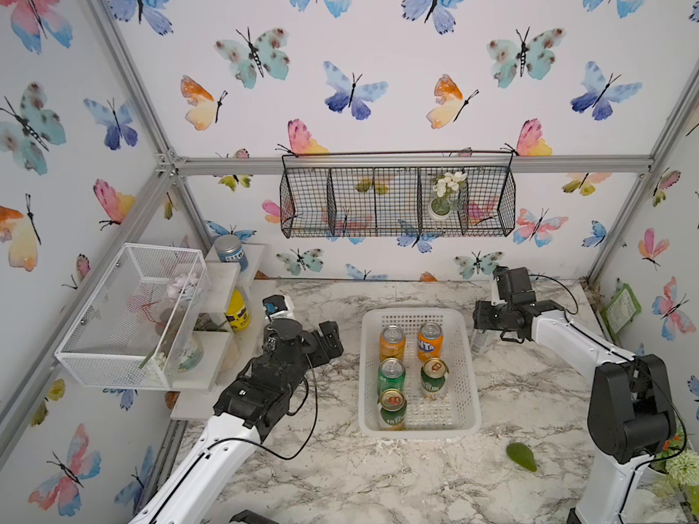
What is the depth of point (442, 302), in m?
1.180
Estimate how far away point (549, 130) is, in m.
0.917
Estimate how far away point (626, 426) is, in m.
0.513
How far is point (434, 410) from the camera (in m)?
0.952
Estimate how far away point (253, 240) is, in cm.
115.6
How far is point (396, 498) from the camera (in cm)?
82.8
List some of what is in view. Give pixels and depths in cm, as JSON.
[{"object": "white flowers in vase", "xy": [439, 207], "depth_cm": 97.4}, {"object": "green leaf", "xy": [519, 451], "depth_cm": 87.8}]
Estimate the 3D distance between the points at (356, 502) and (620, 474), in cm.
50.6
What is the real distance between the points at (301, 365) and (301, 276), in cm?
66.4
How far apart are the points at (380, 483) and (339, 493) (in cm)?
9.0
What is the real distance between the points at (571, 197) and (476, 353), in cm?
49.3
